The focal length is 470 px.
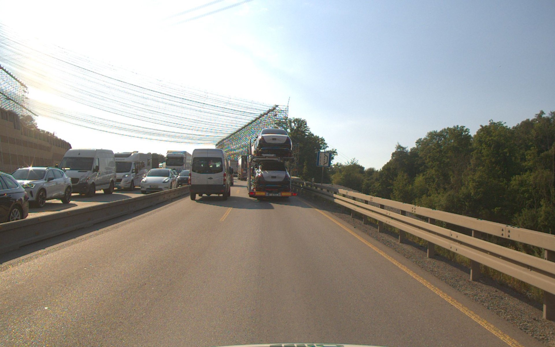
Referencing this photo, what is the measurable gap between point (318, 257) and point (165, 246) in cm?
316

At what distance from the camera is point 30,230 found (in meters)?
9.51

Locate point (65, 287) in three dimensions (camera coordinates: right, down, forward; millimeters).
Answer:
(-2831, 1454, 6107)

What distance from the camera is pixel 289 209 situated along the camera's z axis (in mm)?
19335

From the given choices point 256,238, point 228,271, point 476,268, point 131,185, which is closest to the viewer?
point 228,271

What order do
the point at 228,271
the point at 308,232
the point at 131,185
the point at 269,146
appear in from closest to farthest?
1. the point at 228,271
2. the point at 308,232
3. the point at 269,146
4. the point at 131,185

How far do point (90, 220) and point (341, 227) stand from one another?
7.02m

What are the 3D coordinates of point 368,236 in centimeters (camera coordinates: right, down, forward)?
(217, 156, 1170)

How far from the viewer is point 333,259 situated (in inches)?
329

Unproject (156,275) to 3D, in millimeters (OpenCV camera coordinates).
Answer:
(-1872, 1478, 6943)

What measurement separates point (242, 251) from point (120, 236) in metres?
3.59

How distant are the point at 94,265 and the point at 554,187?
79037 millimetres

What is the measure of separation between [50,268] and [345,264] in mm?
4757

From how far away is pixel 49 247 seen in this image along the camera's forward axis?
30.5ft

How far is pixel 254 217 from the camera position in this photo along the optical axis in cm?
1612

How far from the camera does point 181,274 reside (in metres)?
6.95

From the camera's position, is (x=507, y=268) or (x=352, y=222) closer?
(x=507, y=268)

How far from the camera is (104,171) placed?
27.6m

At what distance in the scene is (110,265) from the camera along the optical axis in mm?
7552

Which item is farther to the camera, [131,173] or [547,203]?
[547,203]

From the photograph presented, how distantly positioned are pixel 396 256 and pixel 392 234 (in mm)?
4028

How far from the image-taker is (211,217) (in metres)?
15.8

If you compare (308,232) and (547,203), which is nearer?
(308,232)
